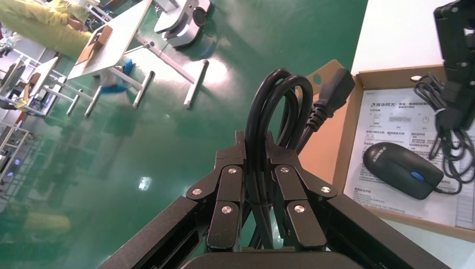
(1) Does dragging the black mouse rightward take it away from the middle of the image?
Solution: Yes
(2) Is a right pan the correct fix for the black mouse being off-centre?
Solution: Yes
